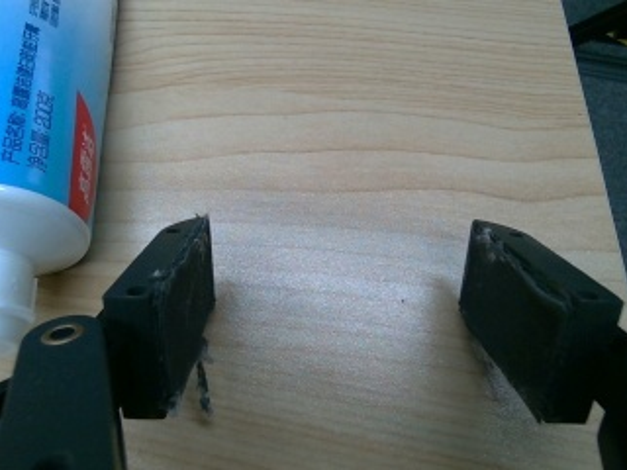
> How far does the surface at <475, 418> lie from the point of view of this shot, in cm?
About 9.8 cm
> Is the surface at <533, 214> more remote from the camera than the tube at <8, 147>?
Yes
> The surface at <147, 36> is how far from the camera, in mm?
About 155 mm
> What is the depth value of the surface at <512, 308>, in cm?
About 7.7 cm
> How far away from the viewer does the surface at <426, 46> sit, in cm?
About 15.5 cm
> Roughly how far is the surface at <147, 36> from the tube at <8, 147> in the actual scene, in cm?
About 8.8 cm
